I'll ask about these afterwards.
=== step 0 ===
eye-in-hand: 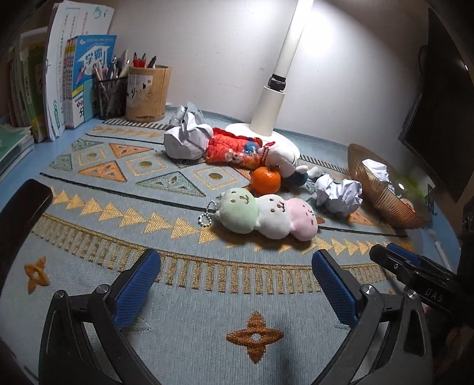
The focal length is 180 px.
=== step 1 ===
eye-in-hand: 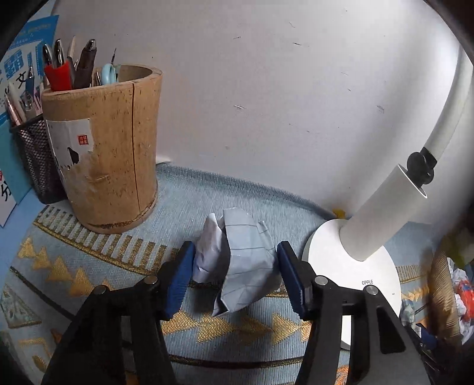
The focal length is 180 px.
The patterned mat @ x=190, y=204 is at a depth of 173 mm.
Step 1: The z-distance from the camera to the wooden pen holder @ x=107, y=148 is 80 mm.
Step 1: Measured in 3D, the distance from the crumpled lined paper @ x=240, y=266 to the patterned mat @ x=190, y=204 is 98 mm.
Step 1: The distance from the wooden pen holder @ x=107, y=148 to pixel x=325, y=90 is 169 mm.
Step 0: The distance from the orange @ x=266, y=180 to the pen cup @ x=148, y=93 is 280 mm.
